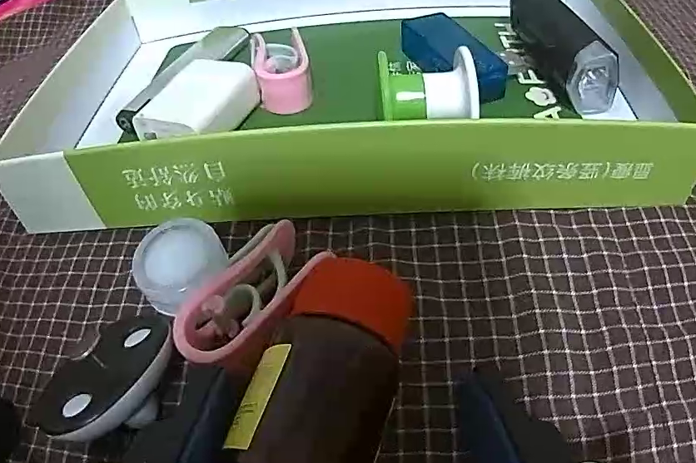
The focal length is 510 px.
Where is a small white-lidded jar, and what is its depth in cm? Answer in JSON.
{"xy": [179, 265], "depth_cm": 13.6}
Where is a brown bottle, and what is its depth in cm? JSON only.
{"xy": [323, 388], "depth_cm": 9.7}
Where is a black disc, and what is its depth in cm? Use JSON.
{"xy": [106, 384], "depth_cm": 11.0}
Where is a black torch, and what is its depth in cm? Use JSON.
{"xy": [569, 51], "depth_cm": 16.7}
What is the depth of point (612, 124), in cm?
12.4
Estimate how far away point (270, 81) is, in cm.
18.1
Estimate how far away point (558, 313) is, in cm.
13.1
